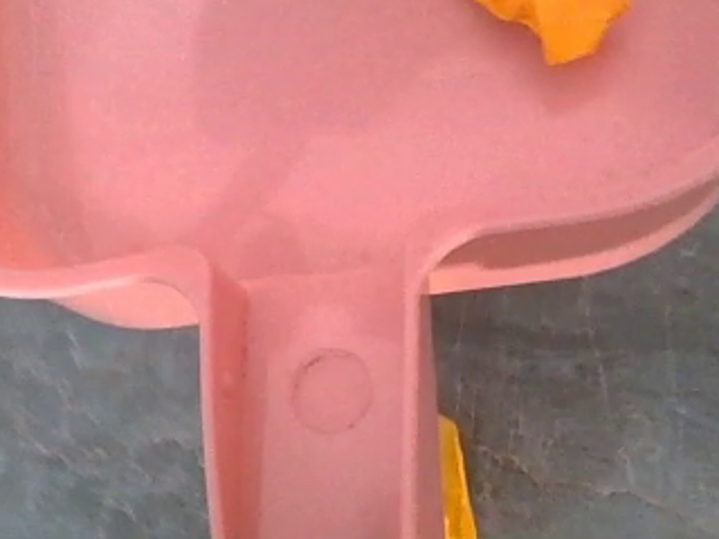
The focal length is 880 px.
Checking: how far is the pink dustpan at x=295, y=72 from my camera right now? Its depth is about 0.150 m.
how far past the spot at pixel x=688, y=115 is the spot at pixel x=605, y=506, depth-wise Looks like 0.068 m.
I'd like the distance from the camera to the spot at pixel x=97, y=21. That's 0.161 m.
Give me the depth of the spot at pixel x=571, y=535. Maybe 0.199 m.
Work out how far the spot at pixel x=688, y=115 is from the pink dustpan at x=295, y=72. Roughly 0.064 m.
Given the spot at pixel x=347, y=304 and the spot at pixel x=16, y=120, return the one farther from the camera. I think the spot at pixel x=16, y=120.
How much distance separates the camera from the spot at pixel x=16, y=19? Somewhere near 0.161 m.
